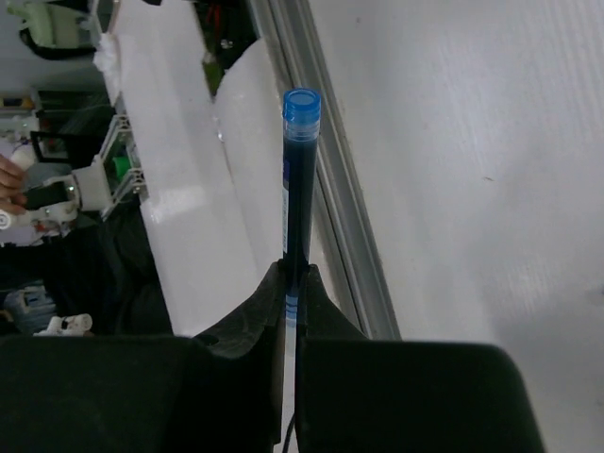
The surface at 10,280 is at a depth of 95 cm.
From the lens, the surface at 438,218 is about 27 cm away.
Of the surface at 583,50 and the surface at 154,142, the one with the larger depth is the surface at 154,142.
